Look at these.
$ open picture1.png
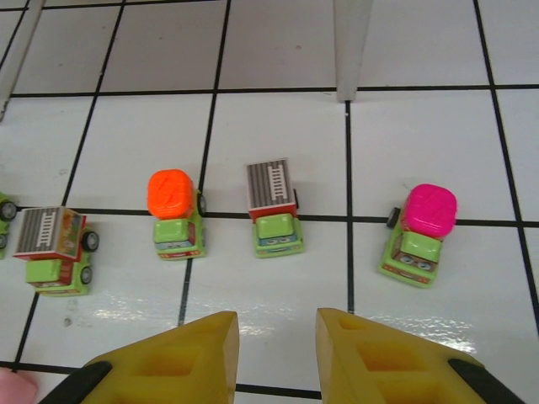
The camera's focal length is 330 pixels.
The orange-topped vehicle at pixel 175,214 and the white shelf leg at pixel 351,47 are 14.0 cm apart.
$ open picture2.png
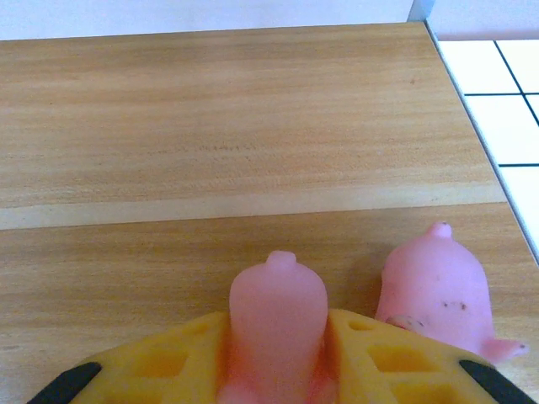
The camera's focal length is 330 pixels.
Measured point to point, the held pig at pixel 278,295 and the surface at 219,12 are 35.0 cm apart.
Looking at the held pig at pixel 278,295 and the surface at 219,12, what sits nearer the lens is the held pig at pixel 278,295.
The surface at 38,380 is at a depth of 10.1 cm.
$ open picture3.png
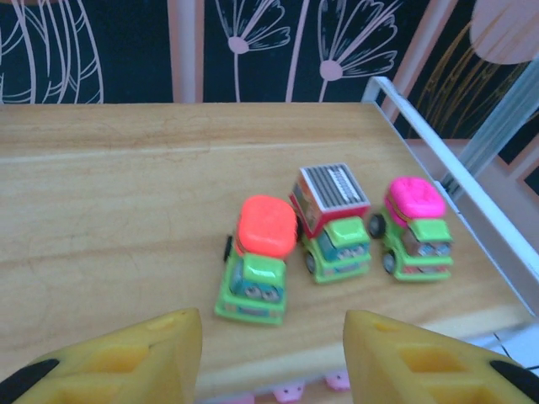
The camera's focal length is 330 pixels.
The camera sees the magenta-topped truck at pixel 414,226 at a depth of 16.3 cm.
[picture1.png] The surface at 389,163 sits 22.0 cm from the camera.
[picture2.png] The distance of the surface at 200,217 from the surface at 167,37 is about 11.6 cm.
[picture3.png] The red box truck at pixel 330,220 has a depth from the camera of 15.6 cm.
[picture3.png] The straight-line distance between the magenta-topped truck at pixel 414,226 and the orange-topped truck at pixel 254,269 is 8.4 cm.
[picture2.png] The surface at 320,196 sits 13.2 cm from the camera.
